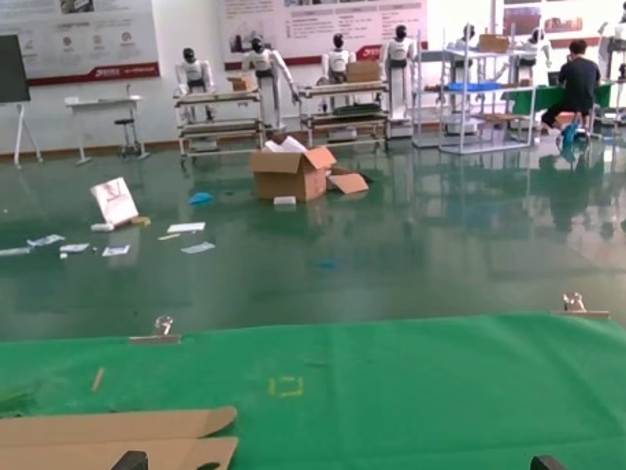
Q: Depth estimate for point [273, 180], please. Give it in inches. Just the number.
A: 174.1
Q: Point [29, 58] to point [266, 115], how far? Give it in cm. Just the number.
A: 304.3
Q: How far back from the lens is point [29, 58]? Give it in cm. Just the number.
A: 663.4
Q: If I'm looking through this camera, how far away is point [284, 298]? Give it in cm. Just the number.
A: 291.0
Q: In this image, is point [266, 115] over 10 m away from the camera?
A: No
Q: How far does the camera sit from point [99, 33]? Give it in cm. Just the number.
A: 666.7
